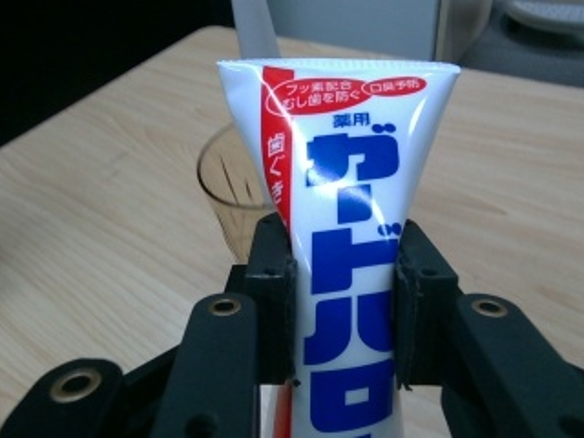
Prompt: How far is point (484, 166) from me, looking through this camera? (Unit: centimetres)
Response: Estimated at 31.3 cm.

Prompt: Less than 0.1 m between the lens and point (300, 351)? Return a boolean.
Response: true

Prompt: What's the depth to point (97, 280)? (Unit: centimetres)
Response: Looks like 29.3 cm.

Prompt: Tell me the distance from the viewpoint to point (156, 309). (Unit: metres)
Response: Approximately 0.268 m.

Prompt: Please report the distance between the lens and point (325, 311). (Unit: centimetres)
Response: I'd say 8.1 cm.

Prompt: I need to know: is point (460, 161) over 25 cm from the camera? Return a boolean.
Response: true

